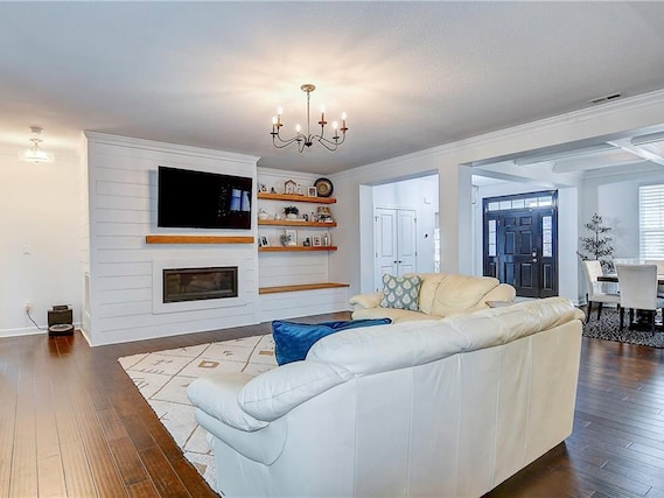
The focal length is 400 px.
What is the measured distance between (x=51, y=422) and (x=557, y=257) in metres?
8.59

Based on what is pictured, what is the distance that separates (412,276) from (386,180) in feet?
8.21

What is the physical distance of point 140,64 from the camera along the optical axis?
305cm

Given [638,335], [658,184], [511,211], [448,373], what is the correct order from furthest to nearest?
[511,211]
[658,184]
[638,335]
[448,373]

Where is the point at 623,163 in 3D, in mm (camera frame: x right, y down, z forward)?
(5111, -1491, 7033)

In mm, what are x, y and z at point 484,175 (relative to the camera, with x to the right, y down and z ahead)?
(2540, -1220, 6648)

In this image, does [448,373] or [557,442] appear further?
[557,442]

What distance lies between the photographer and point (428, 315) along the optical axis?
4.27m

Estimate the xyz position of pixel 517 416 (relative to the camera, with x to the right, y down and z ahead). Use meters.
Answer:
(0.94, 0.85, 2.02)

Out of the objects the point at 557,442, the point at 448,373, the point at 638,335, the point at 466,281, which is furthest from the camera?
the point at 638,335

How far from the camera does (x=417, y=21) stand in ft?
8.23

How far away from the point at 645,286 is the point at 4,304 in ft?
28.6

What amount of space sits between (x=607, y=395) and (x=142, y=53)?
4.45m

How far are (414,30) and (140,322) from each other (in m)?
4.76

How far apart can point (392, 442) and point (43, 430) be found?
8.26 feet

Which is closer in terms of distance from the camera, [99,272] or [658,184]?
[99,272]

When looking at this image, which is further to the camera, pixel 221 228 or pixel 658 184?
pixel 658 184

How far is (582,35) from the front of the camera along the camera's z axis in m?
2.73

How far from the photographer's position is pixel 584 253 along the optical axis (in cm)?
792

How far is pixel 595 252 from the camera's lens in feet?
25.3

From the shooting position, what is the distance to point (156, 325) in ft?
17.8

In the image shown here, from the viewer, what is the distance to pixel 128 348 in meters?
4.85

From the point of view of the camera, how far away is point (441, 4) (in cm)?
234
